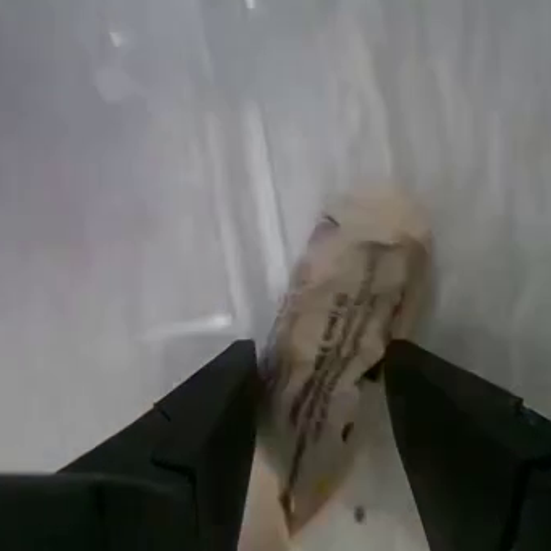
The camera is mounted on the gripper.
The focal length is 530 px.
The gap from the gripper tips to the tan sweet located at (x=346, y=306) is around 1.5 cm.
